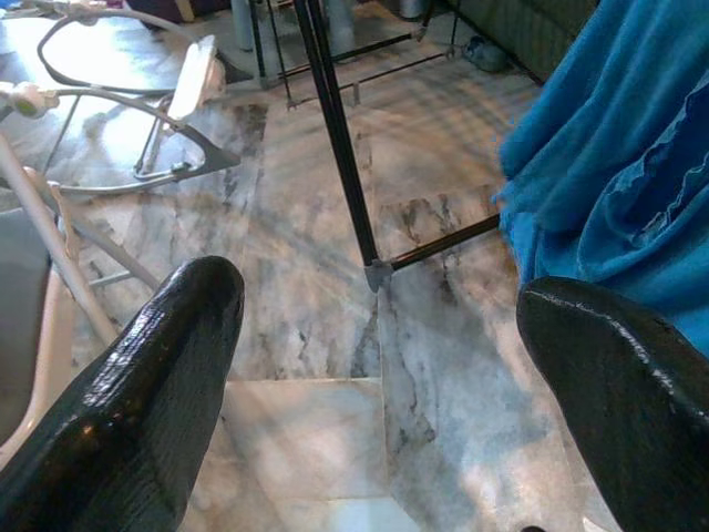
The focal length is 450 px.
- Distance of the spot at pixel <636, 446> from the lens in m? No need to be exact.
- 0.07 m.
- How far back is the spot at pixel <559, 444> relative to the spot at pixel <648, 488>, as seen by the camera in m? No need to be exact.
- 0.71 m.
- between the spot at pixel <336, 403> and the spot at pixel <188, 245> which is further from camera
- The spot at pixel <188, 245>.
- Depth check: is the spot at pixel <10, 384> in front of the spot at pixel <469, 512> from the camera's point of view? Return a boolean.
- True
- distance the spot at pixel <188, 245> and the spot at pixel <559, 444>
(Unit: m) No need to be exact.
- 0.86 m.
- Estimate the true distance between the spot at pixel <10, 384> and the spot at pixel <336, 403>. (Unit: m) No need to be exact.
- 0.50 m.
